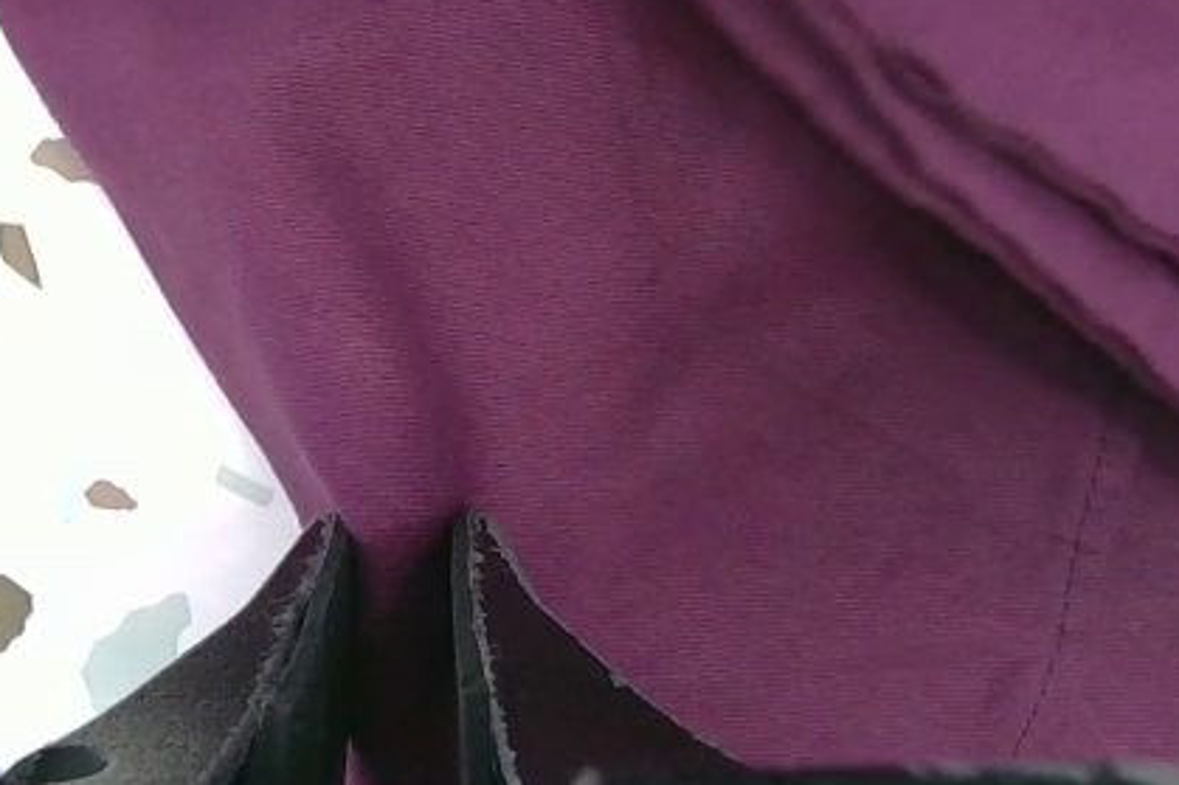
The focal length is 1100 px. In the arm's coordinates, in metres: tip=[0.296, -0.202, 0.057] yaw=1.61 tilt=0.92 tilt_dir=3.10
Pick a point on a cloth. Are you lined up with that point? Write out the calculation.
Cloth: pixel (679, 175)
Spot straight below the gripper: (407, 529)
Offset right in the image ≈ 0.043 m
Offset up in the image ≈ 0.054 m
Image right, in the arm's axes = (cos(yaw), sin(yaw)) = (cos(1.61), sin(1.61)) = (-0.039, 0.999)
Image up, in the arm's axes = (-sin(yaw), cos(yaw)) = (-0.999, -0.039)
Move = offset right × image right + offset up × image up = 0.043 × (-0.039, 0.999) + 0.054 × (-0.999, -0.039) = (-0.056, 0.041) m
Goal = tip + move = (0.296, -0.202) + (-0.056, 0.041) = (0.240, -0.161) m
Distance to move = √((-0.056)² + 0.041²) = 0.069 m
Lined up (within 0.02 m)? 0.069 ≥ 0.02, so no
